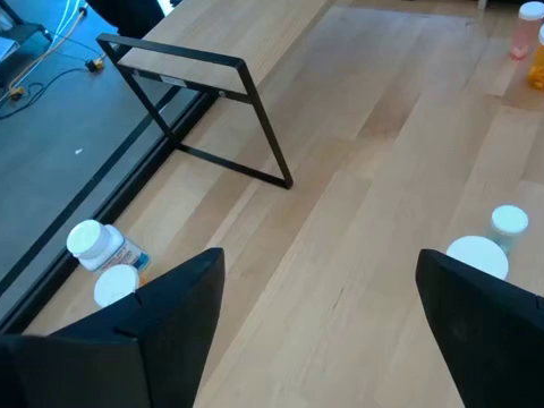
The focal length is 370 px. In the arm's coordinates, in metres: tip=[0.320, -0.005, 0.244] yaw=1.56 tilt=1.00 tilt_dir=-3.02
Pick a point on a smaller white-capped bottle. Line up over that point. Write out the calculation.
Smaller white-capped bottle: at (508, 220)
Where the gripper would land: (356, 403)
Error right in the picture: about 0.140 m
Error up in the picture: about 0.121 m
Picture right, in the arm's axes = (cos(yaw), sin(yaw)) = (cos(1.56), sin(1.56)) = (0.011, 1.000)
Picture up, in the arm's axes = (-sin(yaw), cos(yaw)) = (-1.000, 0.011)
Move = error right * picture right + error up * picture up = 0.140 * (0.011, 1.000) + 0.121 * (-1.000, 0.011) = (-0.119, 0.141) m
Target = tip + move = (0.320, -0.005) + (-0.119, 0.141) = (0.201, 0.136) m
Length of the move = sqrt((-0.119)^2 + 0.141^2) = 0.185 m
Lined up to begin with (within 0.02 m)? 0.185 >= 0.02, so no
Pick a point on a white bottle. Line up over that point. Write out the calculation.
White bottle: at (98, 244)
Where the gripper would land: (356, 403)
Error right in the picture: about -0.247 m
Error up in the picture: about 0.142 m
Picture right, in the arm's axes = (cos(yaw), sin(yaw)) = (cos(1.56), sin(1.56)) = (0.011, 1.000)
Picture up, in the arm's axes = (-sin(yaw), cos(yaw)) = (-1.000, 0.011)
Move = error right * picture right + error up * picture up = -0.247 * (0.011, 1.000) + 0.142 * (-1.000, 0.011) = (-0.145, -0.245) m
Target = tip + move = (0.320, -0.005) + (-0.145, -0.245) = (0.175, -0.250) m
Length of the move = sqrt((-0.145)^2 + (-0.245)^2) = 0.285 m
Lined up to begin with (within 0.02 m)? 0.285 >= 0.02, so no
